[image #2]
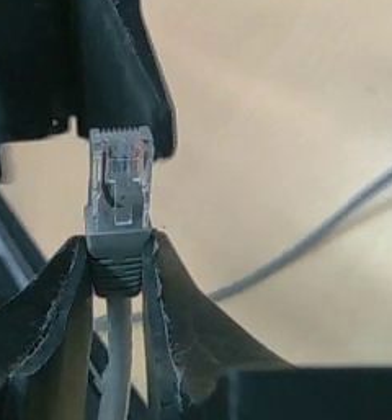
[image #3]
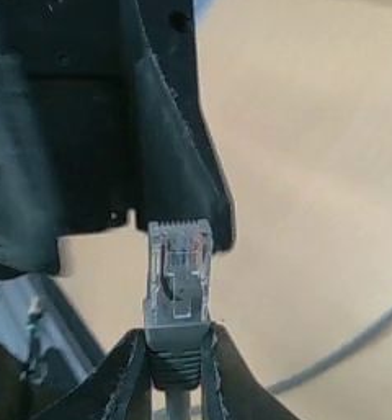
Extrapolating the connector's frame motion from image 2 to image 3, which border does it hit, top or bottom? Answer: bottom
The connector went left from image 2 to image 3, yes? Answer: no
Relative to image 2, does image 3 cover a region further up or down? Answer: up
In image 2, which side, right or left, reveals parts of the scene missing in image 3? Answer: right
